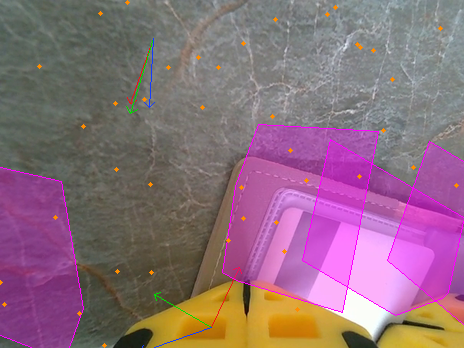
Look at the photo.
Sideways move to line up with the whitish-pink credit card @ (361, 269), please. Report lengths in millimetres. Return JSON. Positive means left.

{"left_mm": -40}

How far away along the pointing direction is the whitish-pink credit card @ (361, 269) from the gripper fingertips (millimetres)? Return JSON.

{"estimate_mm": 12}

